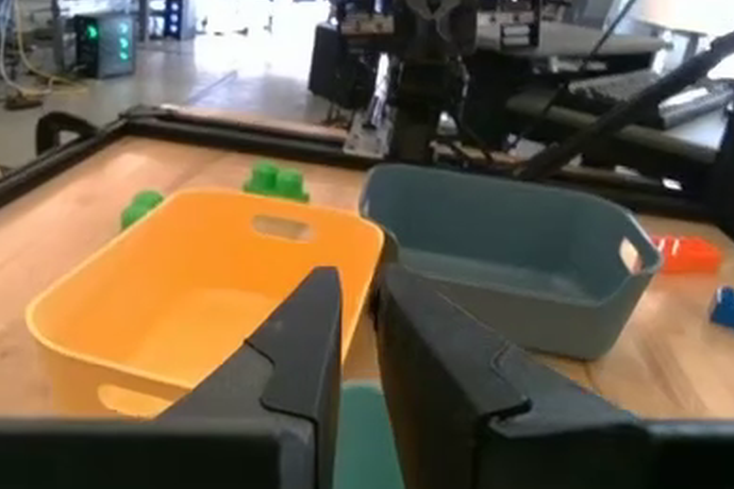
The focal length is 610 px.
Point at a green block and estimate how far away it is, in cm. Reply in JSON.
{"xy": [274, 182], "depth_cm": 61.4}
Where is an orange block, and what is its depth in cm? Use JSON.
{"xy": [689, 253], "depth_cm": 57.6}
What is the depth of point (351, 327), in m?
0.343
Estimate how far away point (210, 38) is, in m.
5.407
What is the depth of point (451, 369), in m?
0.068
